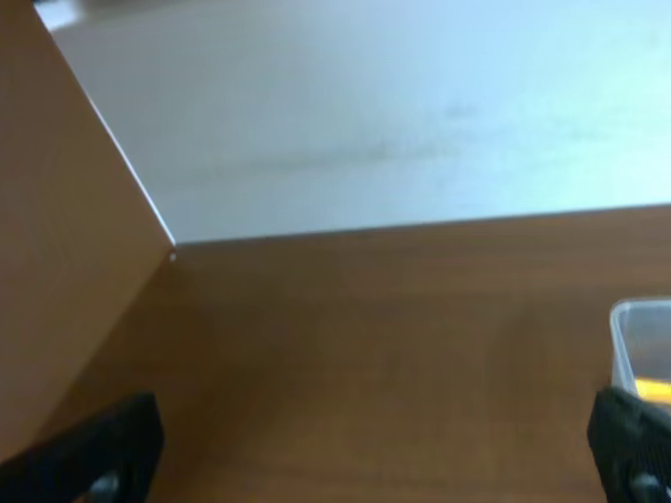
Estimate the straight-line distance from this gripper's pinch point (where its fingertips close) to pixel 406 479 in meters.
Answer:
0.363

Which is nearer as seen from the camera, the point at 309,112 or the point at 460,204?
the point at 309,112

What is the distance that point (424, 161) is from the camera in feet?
2.047

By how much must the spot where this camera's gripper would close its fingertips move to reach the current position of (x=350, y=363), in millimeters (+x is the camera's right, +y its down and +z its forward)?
(10, 96, 431)

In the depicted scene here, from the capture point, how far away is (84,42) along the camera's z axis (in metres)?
0.627

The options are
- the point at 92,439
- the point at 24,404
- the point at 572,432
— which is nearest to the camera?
the point at 92,439

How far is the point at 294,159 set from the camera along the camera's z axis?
26.42 inches

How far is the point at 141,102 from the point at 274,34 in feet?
0.762

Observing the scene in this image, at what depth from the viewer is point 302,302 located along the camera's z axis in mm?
627

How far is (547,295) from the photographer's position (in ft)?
1.702

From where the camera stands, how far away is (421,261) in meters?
0.624

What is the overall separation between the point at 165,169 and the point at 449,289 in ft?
1.566

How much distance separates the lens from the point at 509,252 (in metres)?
0.591

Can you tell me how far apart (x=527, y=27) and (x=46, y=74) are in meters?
0.613

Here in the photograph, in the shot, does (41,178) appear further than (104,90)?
No

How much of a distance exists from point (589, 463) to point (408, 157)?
42.2cm

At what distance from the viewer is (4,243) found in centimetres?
56.7

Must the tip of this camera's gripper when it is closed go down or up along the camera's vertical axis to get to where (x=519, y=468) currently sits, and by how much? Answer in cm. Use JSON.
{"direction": "down", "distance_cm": 15.8}

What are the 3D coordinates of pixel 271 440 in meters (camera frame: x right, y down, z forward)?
(-0.065, 0.197, 0.479)

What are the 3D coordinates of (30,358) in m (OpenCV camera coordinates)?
(-0.368, 0.130, 0.581)

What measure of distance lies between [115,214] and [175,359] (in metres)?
0.260

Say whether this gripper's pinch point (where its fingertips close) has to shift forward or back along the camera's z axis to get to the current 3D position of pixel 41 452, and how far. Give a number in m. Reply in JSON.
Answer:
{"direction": "back", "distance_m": 0.024}

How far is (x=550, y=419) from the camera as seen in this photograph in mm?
409

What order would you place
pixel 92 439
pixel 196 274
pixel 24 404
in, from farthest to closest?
pixel 196 274
pixel 24 404
pixel 92 439

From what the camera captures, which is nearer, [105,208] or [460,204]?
[460,204]

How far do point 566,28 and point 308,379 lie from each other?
1.603 ft

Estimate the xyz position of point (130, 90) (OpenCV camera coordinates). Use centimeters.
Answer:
(-28.3, -22.5, 65.8)
